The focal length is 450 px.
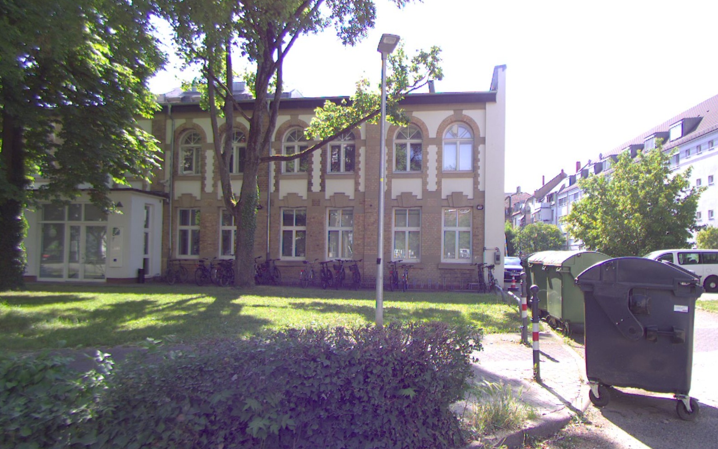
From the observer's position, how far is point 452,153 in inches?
755

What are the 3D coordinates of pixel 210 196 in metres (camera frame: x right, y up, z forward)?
(-6.59, 1.20, 20.72)

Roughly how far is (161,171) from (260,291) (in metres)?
11.6

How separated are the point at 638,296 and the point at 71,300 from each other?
10861 mm

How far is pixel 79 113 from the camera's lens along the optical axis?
13.5m

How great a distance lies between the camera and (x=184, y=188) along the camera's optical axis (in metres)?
21.1

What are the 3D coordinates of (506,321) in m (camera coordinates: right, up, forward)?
(2.71, -1.70, 8.04)

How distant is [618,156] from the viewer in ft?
99.2

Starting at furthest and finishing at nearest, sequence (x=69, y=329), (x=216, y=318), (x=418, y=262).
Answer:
1. (x=418, y=262)
2. (x=216, y=318)
3. (x=69, y=329)

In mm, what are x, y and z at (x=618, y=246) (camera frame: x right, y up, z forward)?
(16985, -1347, 28279)

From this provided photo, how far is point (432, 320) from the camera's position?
26.1 feet

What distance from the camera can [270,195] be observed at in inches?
793

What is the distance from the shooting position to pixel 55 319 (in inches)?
311

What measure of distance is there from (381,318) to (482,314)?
7.23 ft

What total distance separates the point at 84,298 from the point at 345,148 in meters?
15.5

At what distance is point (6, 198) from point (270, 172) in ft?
29.8

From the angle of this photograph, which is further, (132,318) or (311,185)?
(311,185)

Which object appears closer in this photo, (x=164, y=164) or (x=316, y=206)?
(x=316, y=206)

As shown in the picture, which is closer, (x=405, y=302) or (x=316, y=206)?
(x=405, y=302)

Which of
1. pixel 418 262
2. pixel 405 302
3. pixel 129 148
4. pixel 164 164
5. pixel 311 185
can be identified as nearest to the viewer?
pixel 405 302

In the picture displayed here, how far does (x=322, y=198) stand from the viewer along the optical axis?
19.6m

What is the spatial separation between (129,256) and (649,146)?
112 ft

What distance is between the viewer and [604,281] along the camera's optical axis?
405 cm
